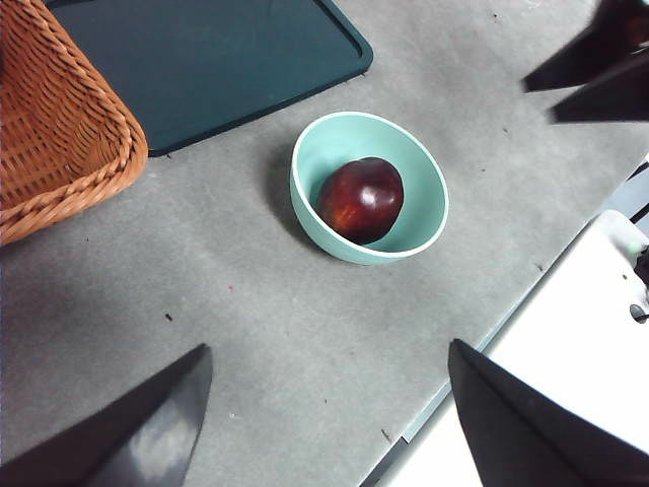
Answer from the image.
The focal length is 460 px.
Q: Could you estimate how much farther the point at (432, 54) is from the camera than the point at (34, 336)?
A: Around 250 mm.
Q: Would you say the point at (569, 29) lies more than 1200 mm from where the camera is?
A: No.
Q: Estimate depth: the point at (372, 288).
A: Around 350 mm.
